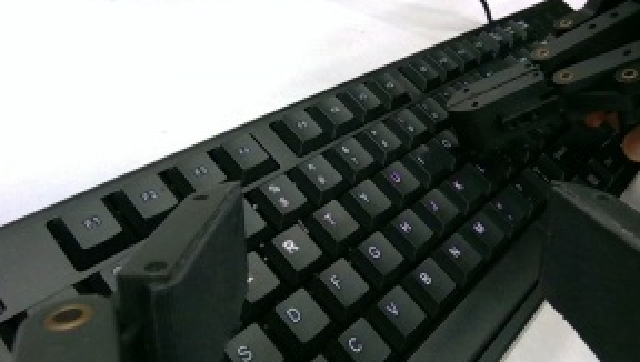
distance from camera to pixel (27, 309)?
13 cm.
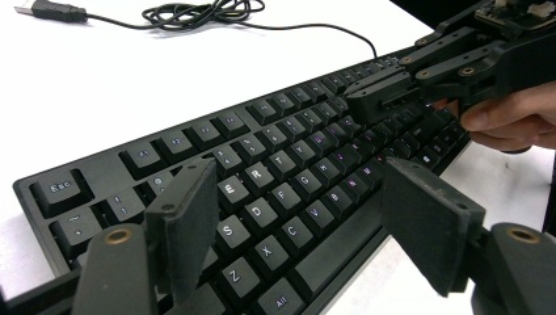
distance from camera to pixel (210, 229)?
9 cm.
